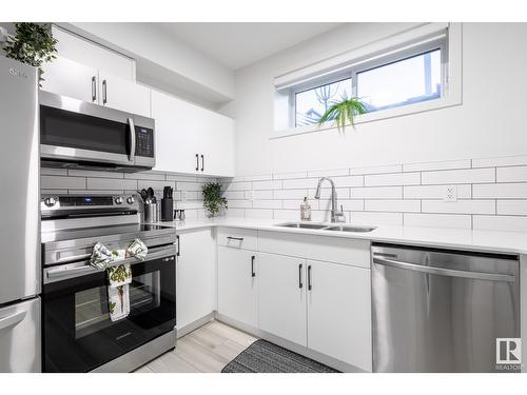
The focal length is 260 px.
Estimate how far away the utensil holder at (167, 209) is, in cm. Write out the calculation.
Edge pixels: (167, 198), (167, 221)
Actual span ≈ 21.9 cm
Span in pixels = 221 - 198 = 23 px
Distance = focal length × actual span / span in pixels = 260 × 21.9 / 23 = 247.6 cm
